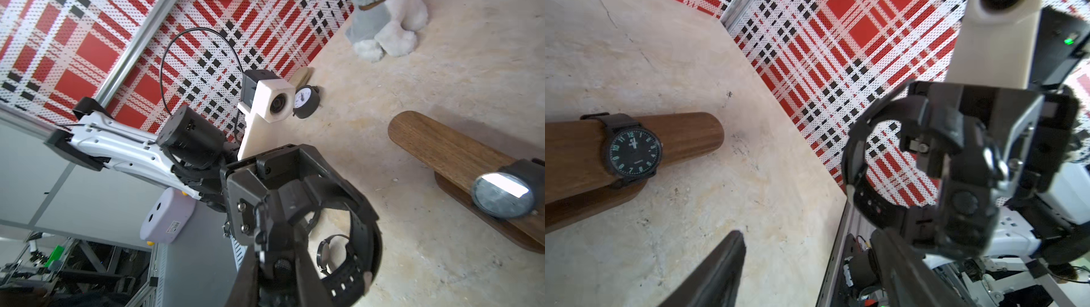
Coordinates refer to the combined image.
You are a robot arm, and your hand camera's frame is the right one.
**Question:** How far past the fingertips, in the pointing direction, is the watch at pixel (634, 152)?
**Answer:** In the pointing direction, the distance still to close between the jaws and the watch at pixel (634, 152) is 7.8cm.

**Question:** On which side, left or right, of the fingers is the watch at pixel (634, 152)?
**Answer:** The lateral correction needed for the watch at pixel (634, 152) is to the left.

